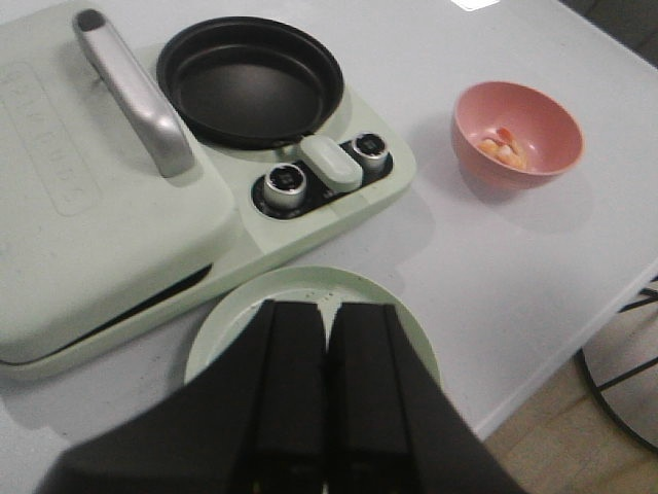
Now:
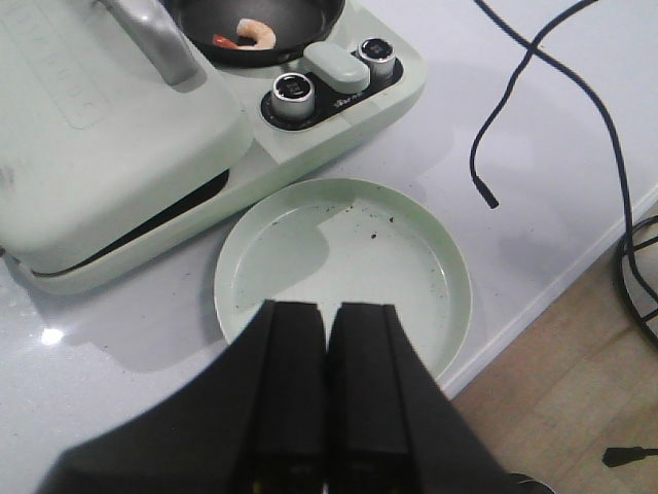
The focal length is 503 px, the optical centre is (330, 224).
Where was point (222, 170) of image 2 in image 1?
[207, 264]
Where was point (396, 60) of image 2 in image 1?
[388, 155]
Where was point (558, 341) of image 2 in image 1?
hidden
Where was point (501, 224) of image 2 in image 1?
[474, 322]
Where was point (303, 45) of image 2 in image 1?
[299, 136]
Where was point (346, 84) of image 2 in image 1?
[339, 184]
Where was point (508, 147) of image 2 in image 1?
[486, 243]
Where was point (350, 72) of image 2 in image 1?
[343, 171]
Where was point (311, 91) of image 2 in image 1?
[303, 184]
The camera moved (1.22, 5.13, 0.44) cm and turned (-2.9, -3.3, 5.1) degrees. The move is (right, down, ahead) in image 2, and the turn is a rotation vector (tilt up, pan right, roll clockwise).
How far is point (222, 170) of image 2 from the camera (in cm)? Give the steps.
In image 1: (207, 264)
Lens distortion: small
With the camera's turn undone = (207, 264) rotated by (2.9, 3.3, -5.1) degrees = (240, 247)
Disparity in y = 247 - 170 = 77 px
Pixels from centre = 247 - 224 = 23 px
Depth = (focal length * move down - pixels from centre * move ahead) / disparity = (503 * 5.13 - 23 * 0.44) / 77 = (2580.39 - 10.12) / 77 = 2570.27 / 77 = 33.4 cm
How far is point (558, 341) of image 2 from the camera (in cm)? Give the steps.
In image 1: hidden, so can't triangulate
Depth ~ 120.3 cm
